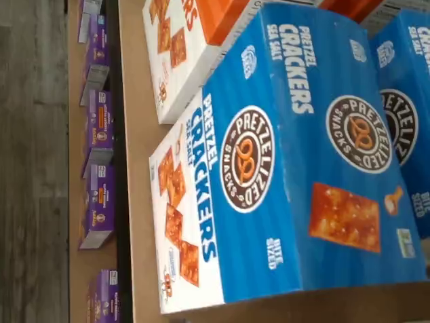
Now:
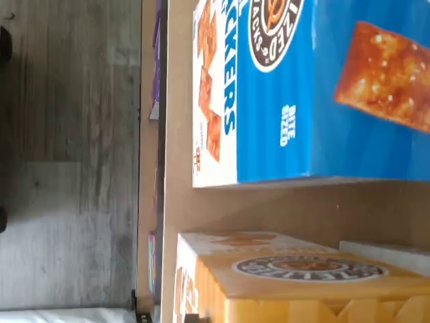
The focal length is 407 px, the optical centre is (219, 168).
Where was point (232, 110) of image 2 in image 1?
[211, 241]
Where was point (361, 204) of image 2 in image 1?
[308, 310]
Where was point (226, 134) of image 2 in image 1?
[206, 261]
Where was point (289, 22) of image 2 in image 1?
[262, 180]
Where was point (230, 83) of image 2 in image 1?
[207, 220]
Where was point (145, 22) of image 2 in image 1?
[73, 157]
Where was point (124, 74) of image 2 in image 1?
[50, 207]
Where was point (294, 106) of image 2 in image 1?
[278, 239]
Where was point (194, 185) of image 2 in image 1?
[163, 311]
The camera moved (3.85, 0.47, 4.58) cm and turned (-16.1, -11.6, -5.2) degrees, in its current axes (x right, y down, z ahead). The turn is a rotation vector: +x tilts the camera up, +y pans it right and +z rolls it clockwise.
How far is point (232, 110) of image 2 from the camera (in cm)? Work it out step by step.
Match in image 1: (211, 241)
Lens distortion: small
Corrected for the turn = (211, 241) rotated by (16.1, 11.6, 5.2) degrees = (293, 128)
Shift in x = 293 - 232 = 61 px
Pixels from centre = 293 - 219 = 74 px
Depth = (focal length × move right - pixels from centre × move ahead) / shift = (407 × 3.85 - 74 × 4.58) / 61 = (1566.95 - 338.92) / 61 = 1228.03 / 61 = 20.1 cm
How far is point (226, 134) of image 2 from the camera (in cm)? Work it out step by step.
Match in image 1: (206, 261)
Lens distortion: small
Corrected for the turn = (206, 261) rotated by (16.1, 11.6, 5.2) degrees = (286, 147)
Shift in x = 286 - 226 = 60 px
Pixels from centre = 286 - 219 = 67 px
Depth = (focal length × move right - pixels from centre × move ahead) / shift = (407 × 3.85 - 67 × 4.58) / 60 = (1566.95 - 306.86) / 60 = 1260.09 / 60 = 21.0 cm
